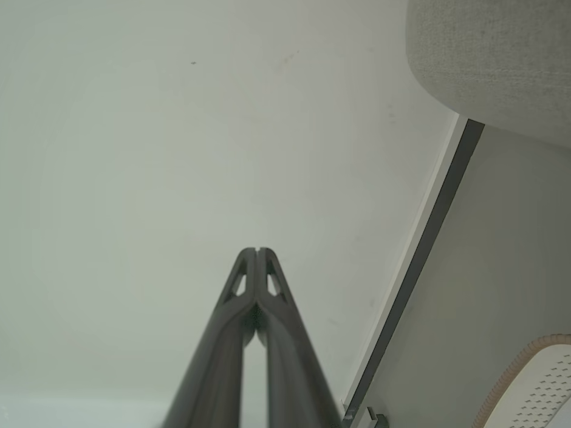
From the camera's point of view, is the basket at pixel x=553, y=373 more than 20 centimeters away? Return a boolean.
true
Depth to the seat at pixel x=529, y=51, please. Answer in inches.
It's roughly 7.9 inches from the lens.
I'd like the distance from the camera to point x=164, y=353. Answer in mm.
That's 835 millimeters.
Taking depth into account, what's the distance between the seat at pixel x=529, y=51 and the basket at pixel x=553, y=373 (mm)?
About 404 millimeters apart.
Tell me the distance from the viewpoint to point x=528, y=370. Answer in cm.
Roughly 37.3 centimeters from the viewpoint.
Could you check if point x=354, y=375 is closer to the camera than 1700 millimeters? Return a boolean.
true
